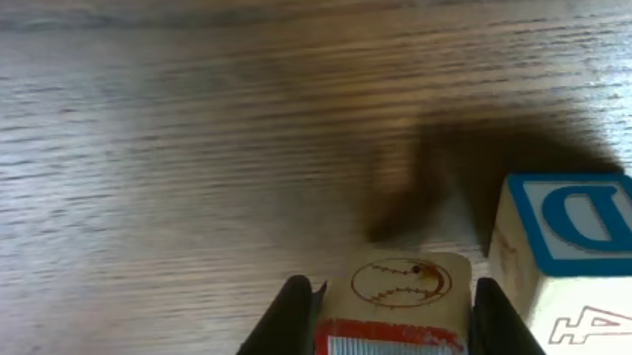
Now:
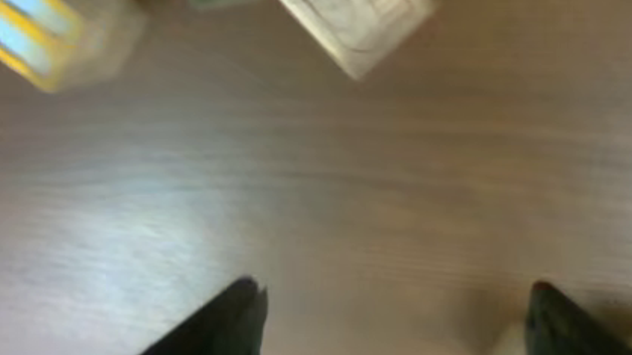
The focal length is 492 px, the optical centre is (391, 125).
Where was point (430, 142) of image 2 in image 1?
out of view
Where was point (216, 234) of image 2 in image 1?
out of view
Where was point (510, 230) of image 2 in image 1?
[125, 47]
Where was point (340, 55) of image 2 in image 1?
out of view
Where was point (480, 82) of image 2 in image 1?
out of view
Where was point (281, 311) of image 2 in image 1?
out of view
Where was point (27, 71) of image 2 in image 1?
out of view
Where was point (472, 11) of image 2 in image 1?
out of view
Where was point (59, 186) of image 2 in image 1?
out of view
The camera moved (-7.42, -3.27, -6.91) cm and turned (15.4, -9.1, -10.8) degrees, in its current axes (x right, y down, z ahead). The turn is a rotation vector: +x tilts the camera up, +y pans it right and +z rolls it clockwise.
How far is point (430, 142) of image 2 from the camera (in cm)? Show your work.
Same point in image 1: out of view, so can't triangulate
Estimated depth ~ 16.5 cm
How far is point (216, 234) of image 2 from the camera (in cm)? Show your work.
Same point in image 1: out of view, so can't triangulate
Estimated depth ~ 19.2 cm
